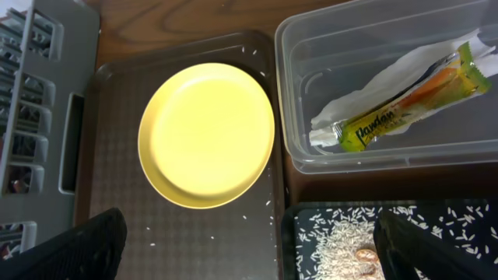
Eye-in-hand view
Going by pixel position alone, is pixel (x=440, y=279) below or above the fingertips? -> Below.
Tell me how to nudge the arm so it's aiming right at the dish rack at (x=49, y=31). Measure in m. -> 0.289 metres to the left; 0.062 metres up.
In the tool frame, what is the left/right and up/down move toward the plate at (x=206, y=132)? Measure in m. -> 0.054 metres to the left; 0.060 metres down.
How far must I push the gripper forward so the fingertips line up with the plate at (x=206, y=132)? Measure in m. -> 0.234 metres.
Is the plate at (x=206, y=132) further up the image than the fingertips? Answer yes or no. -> Yes.
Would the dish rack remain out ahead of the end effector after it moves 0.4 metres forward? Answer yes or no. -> No.
